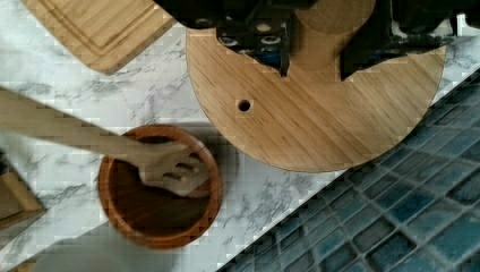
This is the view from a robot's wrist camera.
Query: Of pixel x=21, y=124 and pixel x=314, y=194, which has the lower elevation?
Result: pixel x=314, y=194
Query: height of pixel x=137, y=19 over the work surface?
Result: approximately 0.02 meters
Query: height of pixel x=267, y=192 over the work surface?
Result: approximately 0.00 meters
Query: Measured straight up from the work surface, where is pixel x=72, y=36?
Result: approximately 0.02 meters
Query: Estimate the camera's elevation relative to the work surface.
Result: approximately 0.39 meters
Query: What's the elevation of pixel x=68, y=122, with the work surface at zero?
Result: approximately 0.21 meters
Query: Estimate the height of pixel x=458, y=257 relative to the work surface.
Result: approximately 0.21 meters
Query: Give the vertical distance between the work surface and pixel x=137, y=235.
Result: approximately 0.15 meters
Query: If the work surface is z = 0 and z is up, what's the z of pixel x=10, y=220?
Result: approximately 0.05 meters
